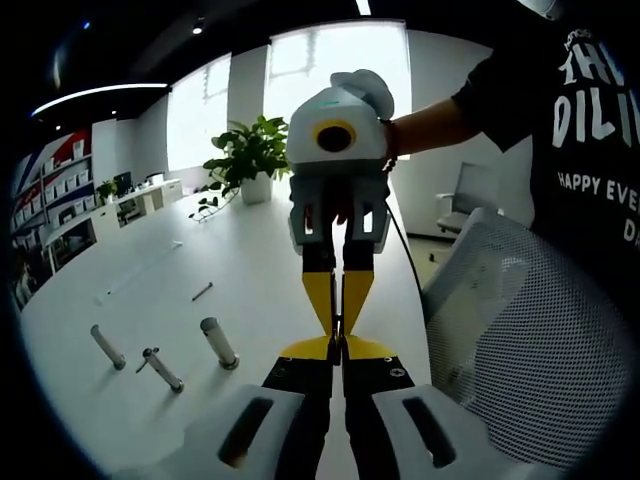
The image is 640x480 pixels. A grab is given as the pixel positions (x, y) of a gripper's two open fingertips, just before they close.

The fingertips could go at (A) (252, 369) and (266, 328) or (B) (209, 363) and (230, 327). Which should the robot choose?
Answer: B

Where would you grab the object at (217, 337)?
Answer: [[202, 351], [235, 335]]

